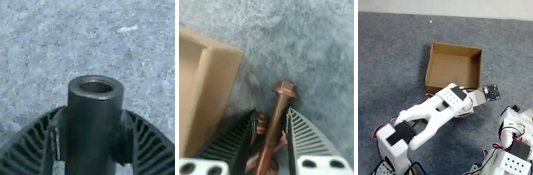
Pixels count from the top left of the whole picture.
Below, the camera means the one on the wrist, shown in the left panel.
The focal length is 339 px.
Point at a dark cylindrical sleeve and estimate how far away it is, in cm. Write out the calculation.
Pixel: (92, 136)
Opposite edges: (68, 129), (116, 135)
Apparent size = sqrt((116 - 68)^2 + (135 - 129)^2) = 48 px
True size ≈ 1.7 cm
Distance = focal length * true size / apparent size = 339 * 1.7 / 48 = 12.0 cm
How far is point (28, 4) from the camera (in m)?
0.236
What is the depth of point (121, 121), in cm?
12.4
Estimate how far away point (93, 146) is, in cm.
11.8
